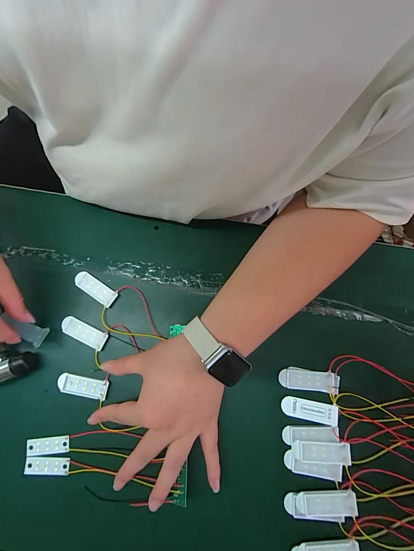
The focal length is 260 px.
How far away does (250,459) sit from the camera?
28.0 centimetres

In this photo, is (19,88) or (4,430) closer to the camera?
(19,88)

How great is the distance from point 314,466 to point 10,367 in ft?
1.112

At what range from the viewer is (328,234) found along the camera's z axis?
26.0 centimetres

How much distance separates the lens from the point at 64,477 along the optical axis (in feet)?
0.900

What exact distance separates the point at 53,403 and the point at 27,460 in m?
0.059

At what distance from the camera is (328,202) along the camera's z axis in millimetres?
250

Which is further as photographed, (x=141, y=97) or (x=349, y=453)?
(x=349, y=453)

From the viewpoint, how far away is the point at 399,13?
12.3cm

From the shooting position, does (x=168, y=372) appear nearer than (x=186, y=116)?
No

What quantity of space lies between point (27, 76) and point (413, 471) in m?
0.507

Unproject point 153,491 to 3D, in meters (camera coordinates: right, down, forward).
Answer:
(-0.053, 0.213, 0.255)

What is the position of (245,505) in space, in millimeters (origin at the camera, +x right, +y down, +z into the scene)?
(40, 239, 270)

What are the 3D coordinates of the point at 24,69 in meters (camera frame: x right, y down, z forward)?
(-0.129, -0.146, 0.185)

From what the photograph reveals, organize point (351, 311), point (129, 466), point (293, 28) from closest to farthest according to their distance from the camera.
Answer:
point (293, 28), point (129, 466), point (351, 311)

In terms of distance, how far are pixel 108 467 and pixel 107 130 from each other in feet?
1.079

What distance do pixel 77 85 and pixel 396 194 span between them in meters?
0.267

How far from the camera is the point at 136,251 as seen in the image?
0.332 meters

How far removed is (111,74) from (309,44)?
125 millimetres

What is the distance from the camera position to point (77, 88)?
0.194 meters

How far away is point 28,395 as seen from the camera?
0.293 metres

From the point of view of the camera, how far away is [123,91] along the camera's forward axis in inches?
7.16

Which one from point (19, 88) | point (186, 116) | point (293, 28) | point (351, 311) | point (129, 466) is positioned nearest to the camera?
point (293, 28)
